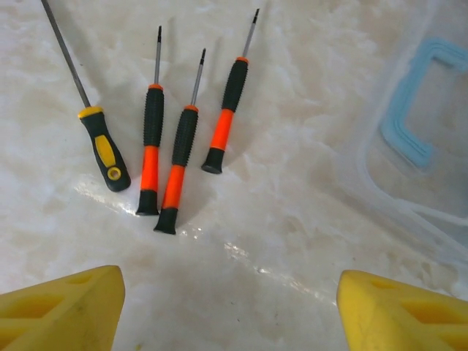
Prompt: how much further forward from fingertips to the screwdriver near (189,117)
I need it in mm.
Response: approx. 137 mm

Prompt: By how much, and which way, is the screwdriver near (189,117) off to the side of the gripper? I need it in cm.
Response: left by 3.1 cm

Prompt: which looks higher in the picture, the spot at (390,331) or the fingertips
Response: the fingertips

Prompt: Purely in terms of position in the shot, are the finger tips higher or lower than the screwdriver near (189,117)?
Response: lower

